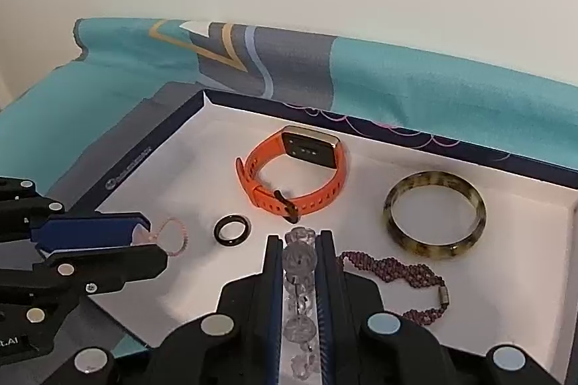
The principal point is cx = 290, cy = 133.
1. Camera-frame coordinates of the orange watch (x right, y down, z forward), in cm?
0.1, -0.3, 27.4
